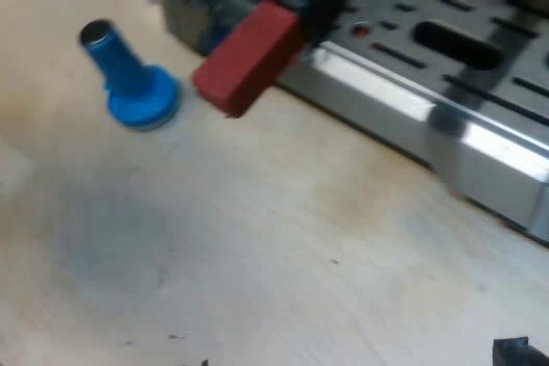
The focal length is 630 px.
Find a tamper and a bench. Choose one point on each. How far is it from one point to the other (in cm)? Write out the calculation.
Tamper: pixel (132, 78), depth: about 42.1 cm
Bench: pixel (304, 270), depth: about 37.8 cm
Difference across the image: about 17.1 cm
Depth difference = 42.1 - 37.8 = 4.3 cm
Total distance = sqrt(difference across the image^2 + depth difference^2) = sqrt(17.1^2 + 4.3^2) = 17.6 cm
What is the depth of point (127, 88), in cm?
42.8
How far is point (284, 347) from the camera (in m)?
0.360
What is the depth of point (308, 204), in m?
0.399
